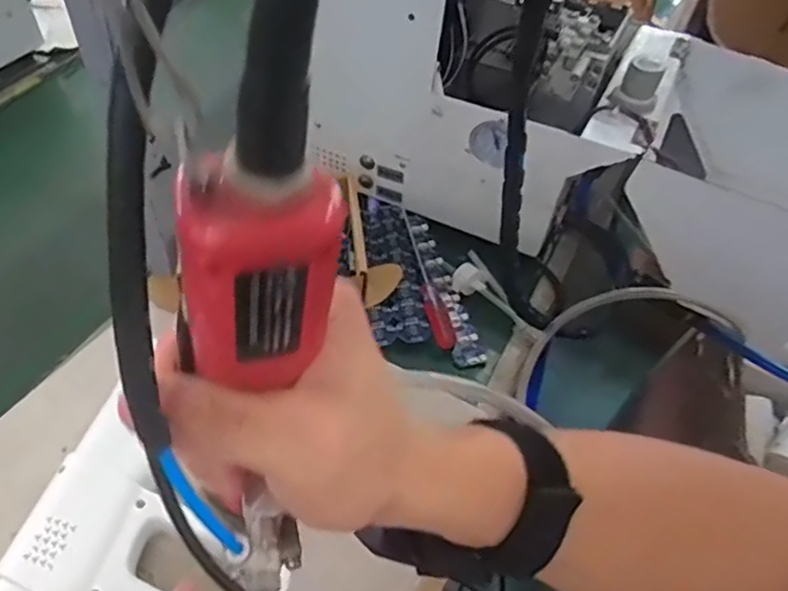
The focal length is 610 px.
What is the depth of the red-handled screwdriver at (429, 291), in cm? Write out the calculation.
Edges: (403, 211), (449, 352)
Real size across the line of sight ≈ 14.0 cm
Size in the image = √((449 - 403)² + (352 - 211)²) = 148 px
Depth = focal length · real size / size in the image = 610 · 14.0 / 148 = 57.7 cm
